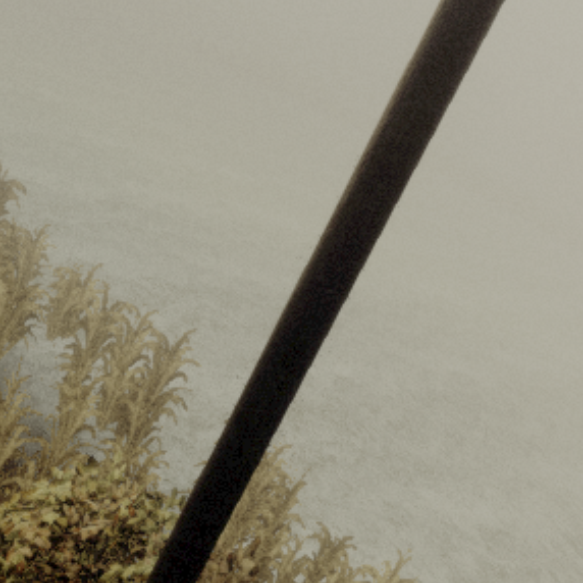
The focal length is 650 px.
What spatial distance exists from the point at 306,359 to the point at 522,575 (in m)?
11.4

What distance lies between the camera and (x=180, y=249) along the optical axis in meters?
19.9

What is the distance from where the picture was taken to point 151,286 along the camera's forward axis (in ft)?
55.3

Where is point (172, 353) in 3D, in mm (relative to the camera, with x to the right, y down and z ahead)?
(-2080, 1099, 11497)

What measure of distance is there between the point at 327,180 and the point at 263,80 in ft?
101

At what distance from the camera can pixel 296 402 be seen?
48.1 feet

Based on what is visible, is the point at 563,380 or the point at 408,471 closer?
the point at 408,471

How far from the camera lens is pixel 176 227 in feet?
70.6

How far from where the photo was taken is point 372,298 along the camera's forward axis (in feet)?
76.1

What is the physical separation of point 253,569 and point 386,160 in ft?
11.5

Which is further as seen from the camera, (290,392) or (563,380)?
(563,380)

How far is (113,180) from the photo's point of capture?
2314 centimetres

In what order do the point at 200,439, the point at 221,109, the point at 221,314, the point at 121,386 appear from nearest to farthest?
the point at 121,386, the point at 200,439, the point at 221,314, the point at 221,109

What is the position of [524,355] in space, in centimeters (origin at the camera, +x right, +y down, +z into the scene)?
(897, 247, 2470)

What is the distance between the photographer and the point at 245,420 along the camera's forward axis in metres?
3.35

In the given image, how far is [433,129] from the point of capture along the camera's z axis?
2861 millimetres

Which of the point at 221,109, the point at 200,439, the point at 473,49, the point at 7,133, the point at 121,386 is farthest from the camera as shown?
the point at 221,109

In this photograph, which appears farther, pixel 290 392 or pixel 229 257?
pixel 229 257
